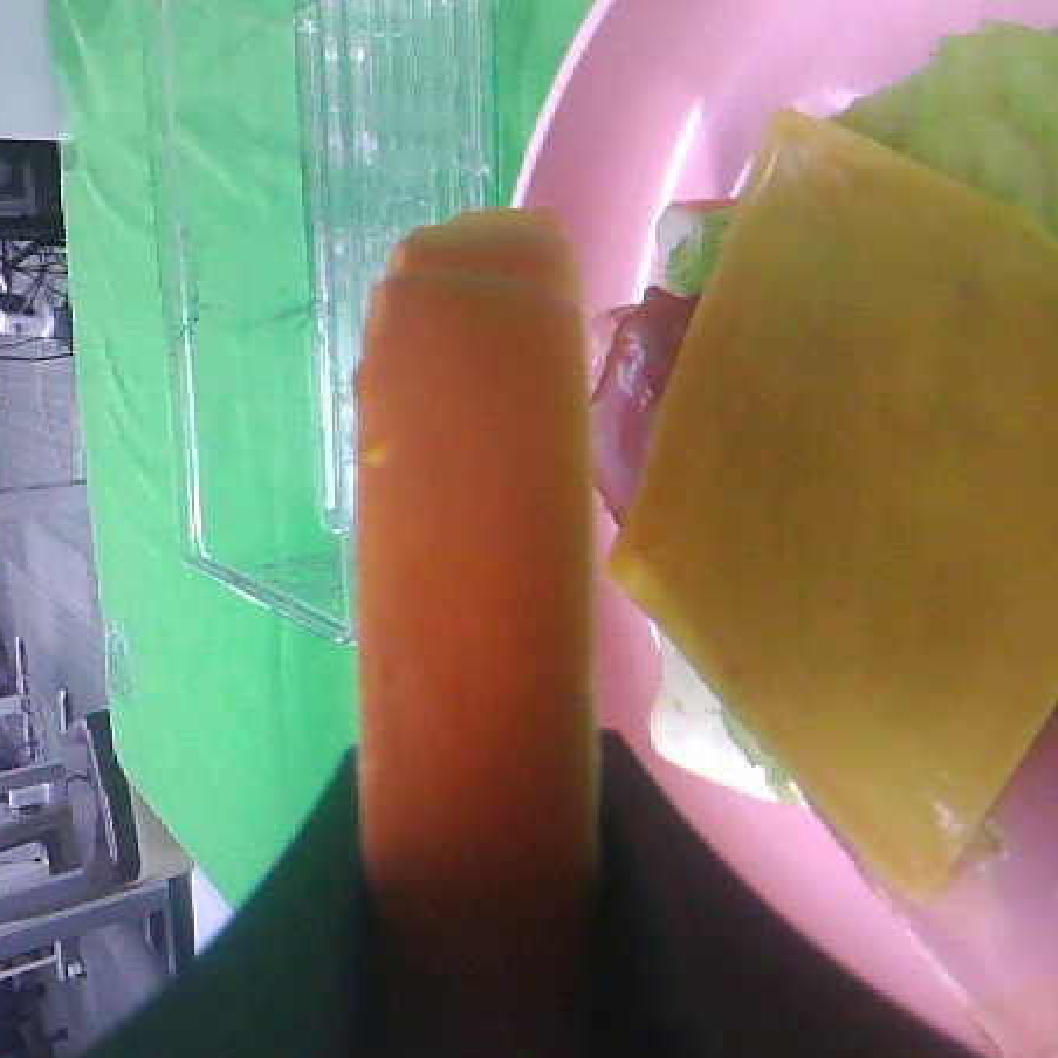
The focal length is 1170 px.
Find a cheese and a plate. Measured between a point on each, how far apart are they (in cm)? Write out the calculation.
Cheese: pixel (932, 443), depth ~ 15.9 cm
Plate: pixel (665, 92), depth ~ 22.5 cm
Offset in the image plane ~ 7.5 cm
Depth offset = 22.5 - 15.9 = 6.6 cm
Straight-line distance = sqrt(offset in the image plane**2 + depth offset**2) = sqrt(7.5**2 + 6.6**2) = 10.0 cm
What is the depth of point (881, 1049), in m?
0.066
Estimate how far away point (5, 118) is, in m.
0.682
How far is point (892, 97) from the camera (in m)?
0.174
